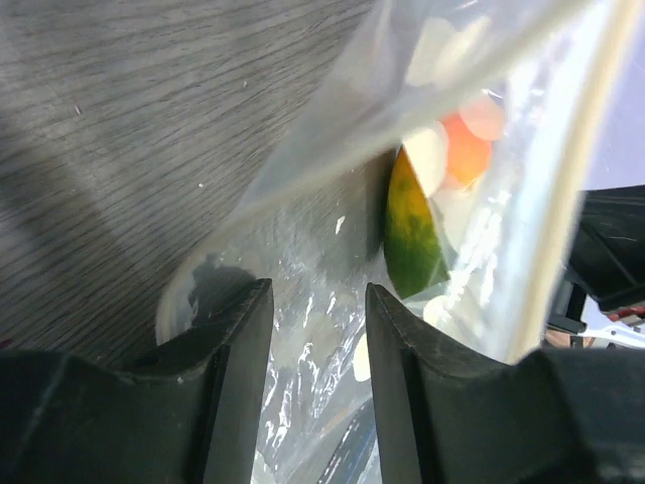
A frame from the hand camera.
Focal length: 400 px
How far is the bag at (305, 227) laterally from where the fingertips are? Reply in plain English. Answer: It comes to 0.5 cm to the left.
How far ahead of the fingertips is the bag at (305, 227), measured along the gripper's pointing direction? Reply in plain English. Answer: 3.0 cm or so.
